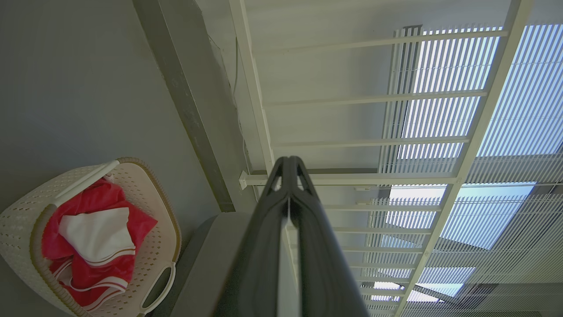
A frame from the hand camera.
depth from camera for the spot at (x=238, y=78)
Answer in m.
0.953
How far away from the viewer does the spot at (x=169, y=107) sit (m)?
0.684
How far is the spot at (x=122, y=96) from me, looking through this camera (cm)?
51.8
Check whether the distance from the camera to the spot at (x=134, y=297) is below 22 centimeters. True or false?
false
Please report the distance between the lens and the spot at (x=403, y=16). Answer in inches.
30.0
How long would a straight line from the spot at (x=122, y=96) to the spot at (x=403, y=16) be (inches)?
37.5
